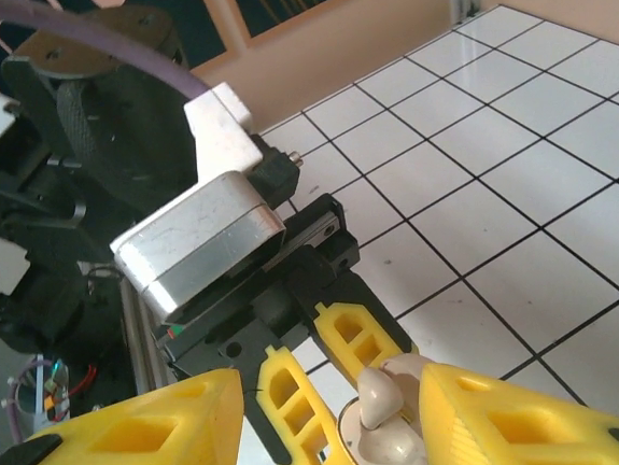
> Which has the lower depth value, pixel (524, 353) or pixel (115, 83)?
pixel (115, 83)
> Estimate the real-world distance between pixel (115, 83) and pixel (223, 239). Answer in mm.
89 millimeters
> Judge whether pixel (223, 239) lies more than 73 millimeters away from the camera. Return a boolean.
true
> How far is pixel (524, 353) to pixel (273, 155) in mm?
329 millimeters
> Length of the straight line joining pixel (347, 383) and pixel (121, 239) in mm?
323 millimeters
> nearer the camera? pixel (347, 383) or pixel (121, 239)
pixel (121, 239)
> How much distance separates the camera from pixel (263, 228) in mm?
114 millimeters
